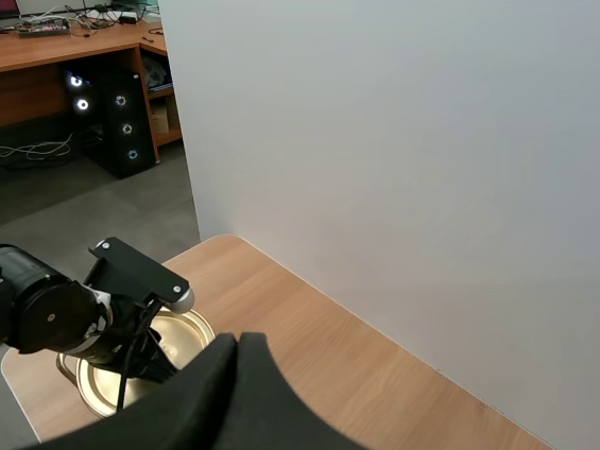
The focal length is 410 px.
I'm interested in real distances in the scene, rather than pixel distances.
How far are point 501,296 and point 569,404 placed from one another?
5.89 inches

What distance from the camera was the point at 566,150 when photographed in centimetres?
36.5

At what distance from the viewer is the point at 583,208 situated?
37.6 cm

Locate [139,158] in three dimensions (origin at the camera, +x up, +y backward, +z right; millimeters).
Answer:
(382, -2349, -924)

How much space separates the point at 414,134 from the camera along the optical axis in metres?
0.458

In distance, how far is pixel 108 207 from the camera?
2080 millimetres

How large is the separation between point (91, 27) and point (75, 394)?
2361 millimetres

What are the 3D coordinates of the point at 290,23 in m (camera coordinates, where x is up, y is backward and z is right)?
(0.246, -0.507, -0.012)

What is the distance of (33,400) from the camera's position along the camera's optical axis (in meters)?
0.528

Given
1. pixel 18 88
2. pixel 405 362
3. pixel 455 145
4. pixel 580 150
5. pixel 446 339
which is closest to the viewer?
pixel 580 150

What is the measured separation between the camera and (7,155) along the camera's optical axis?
7.768ft

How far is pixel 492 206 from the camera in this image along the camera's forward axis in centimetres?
43.3

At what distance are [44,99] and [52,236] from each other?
3.167 ft

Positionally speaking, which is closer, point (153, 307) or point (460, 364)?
point (153, 307)

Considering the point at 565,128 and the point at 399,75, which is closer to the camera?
the point at 565,128

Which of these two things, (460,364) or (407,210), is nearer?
(407,210)

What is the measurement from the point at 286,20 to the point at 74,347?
429mm

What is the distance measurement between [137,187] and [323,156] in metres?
1.923

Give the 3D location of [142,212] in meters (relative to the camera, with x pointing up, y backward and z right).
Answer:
(0.061, -2.053, -0.793)

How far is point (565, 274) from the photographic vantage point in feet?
1.354

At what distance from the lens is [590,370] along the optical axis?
17.26 inches

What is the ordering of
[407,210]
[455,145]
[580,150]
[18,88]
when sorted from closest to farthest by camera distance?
[580,150] < [455,145] < [407,210] < [18,88]
